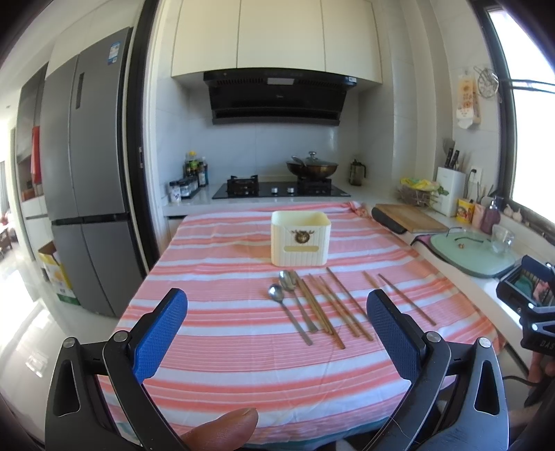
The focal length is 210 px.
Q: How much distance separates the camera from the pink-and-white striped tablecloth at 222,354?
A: 0.321 metres
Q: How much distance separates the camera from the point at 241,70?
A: 0.927 metres
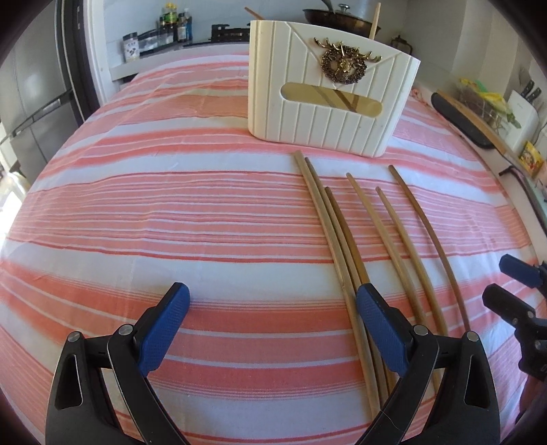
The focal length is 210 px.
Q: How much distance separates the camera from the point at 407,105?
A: 0.374 metres
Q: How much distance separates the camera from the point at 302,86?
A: 0.154 metres
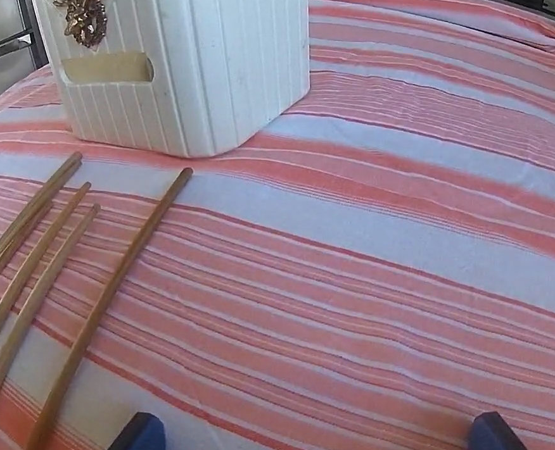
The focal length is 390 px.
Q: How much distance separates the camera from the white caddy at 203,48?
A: 0.176 metres
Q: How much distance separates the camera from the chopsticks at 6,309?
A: 0.146 metres
